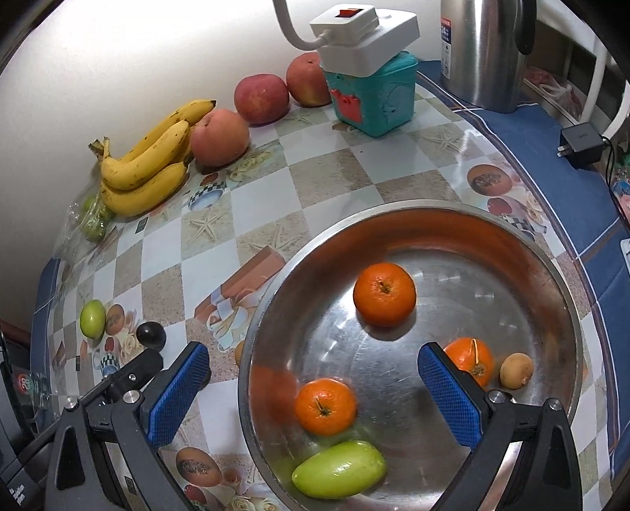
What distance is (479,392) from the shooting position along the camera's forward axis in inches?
2.48

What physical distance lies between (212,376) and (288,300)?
9.6 centimetres

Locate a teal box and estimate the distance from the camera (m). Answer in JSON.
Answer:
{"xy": [375, 96], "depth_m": 0.191}

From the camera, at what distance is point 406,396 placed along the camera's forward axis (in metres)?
0.136

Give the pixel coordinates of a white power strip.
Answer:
(365, 32)

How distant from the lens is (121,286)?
24.3 cm

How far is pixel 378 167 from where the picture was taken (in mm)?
219

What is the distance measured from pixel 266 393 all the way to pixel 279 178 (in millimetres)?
195

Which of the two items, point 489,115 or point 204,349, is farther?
point 489,115

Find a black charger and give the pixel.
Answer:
[581, 142]

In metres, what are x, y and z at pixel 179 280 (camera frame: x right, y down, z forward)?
(-0.134, 0.023, 0.219)

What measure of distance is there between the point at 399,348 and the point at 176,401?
13.7 cm

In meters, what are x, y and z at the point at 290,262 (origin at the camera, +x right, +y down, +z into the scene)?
(-0.016, 0.005, 0.160)

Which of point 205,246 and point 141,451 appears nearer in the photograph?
point 141,451

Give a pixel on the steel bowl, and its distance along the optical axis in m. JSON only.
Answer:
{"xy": [515, 241], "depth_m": 0.131}

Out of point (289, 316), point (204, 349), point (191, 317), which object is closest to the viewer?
point (204, 349)

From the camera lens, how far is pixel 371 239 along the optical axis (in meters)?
0.167

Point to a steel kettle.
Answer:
[484,48]

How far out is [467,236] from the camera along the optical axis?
153mm

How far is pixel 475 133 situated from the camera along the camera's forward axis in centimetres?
21.4

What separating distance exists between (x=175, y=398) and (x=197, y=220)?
213 millimetres

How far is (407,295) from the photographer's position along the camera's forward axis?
0.451 ft
